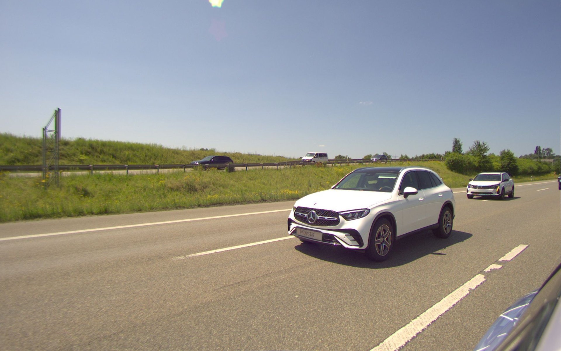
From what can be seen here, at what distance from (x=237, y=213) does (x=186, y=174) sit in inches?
429

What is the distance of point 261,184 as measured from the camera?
890 inches

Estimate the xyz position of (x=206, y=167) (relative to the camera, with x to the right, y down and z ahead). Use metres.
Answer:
(-5.62, -0.36, 23.28)

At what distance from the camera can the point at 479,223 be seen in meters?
8.75

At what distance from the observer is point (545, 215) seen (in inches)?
414

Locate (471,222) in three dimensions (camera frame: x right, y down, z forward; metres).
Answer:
(6.02, 1.49, 8.98)

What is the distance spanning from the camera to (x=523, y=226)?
26.8 feet

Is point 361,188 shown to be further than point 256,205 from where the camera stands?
No

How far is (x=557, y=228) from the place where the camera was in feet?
26.2

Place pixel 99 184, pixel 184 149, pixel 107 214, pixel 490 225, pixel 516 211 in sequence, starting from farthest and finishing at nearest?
pixel 184 149
pixel 99 184
pixel 516 211
pixel 107 214
pixel 490 225

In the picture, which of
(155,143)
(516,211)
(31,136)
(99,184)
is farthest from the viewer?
(155,143)

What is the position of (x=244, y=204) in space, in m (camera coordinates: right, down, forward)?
(-1.53, 1.48, 13.72)

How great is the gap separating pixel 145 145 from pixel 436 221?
3317cm

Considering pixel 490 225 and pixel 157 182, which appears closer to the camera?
pixel 490 225

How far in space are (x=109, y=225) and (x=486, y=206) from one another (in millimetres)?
15030

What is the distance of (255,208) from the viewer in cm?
1241

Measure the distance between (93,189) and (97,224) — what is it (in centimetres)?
806

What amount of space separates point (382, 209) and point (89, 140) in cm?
3271

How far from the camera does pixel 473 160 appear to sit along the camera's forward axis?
63171 millimetres

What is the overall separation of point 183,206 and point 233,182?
867cm

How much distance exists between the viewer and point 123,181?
17290 mm

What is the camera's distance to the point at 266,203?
1450 cm
